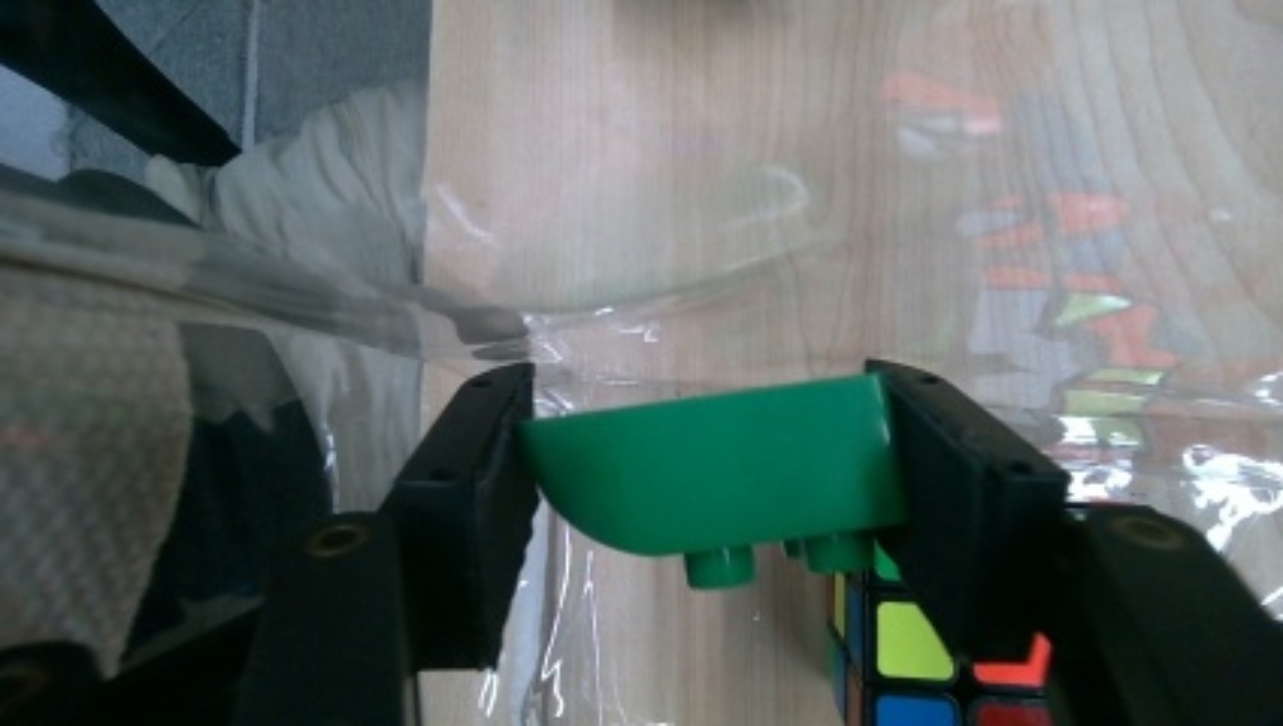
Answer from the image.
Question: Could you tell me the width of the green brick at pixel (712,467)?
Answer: 2.5cm

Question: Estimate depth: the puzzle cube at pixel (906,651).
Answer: 12.9cm

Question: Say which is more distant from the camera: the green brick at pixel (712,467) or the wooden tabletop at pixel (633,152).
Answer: The wooden tabletop

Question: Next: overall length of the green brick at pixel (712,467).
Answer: 4.4cm

